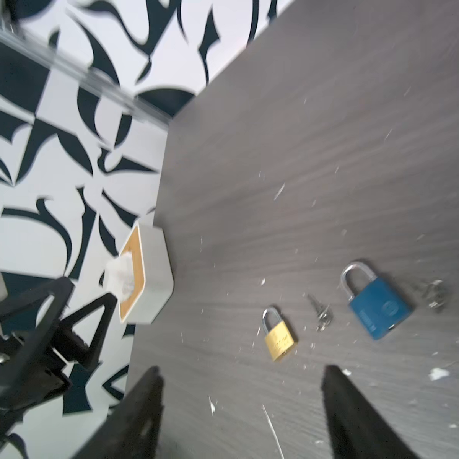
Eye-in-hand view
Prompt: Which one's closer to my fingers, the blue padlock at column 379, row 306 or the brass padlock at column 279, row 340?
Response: The blue padlock.

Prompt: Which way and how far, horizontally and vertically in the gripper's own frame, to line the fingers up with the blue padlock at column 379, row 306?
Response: Right: 11.8 centimetres / down: 6.6 centimetres.

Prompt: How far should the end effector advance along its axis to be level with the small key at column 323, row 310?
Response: Approximately 14.5 centimetres.

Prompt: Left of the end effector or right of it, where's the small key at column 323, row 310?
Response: Right.

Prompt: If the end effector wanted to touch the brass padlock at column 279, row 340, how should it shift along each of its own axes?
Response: Right: 4.3 centimetres / down: 14.9 centimetres / forward: 14.9 centimetres.

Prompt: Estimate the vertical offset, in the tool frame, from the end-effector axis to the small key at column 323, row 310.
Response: Down: 10.3 centimetres.

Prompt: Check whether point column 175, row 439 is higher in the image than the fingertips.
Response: No.

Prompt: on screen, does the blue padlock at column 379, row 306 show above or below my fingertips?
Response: Above.

